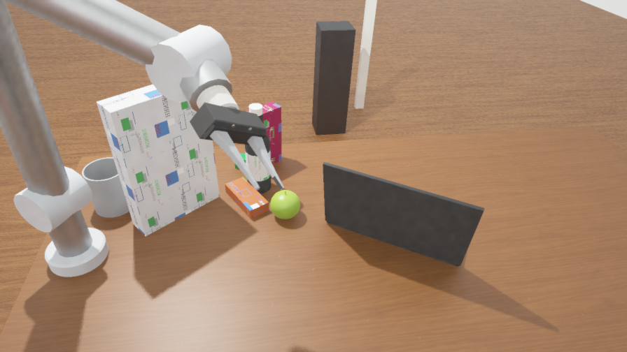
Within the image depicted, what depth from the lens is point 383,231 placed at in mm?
908

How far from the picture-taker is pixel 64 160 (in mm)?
2146

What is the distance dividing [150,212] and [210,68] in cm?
45.1

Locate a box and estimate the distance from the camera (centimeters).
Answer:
[247,198], 99.9 centimeters

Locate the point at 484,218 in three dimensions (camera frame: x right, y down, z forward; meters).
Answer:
(0.416, 0.105, 1.014)

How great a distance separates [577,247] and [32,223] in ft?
3.710

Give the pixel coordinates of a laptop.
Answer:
(399, 214)

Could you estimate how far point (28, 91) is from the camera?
629 millimetres

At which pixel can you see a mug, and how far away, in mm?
(106, 189), 918 mm

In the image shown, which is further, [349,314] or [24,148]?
[349,314]

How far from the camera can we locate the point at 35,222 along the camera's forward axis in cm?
75.4

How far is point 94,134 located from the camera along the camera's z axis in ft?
7.718

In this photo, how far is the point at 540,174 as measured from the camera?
1.174 metres

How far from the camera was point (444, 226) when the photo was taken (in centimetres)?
81.3

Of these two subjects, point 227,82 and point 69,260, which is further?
point 69,260

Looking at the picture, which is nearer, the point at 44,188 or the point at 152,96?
the point at 44,188

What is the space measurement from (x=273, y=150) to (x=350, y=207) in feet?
1.091

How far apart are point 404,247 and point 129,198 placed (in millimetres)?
599

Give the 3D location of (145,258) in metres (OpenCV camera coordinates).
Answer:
(-0.352, 0.172, 0.874)

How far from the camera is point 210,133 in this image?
0.520 meters
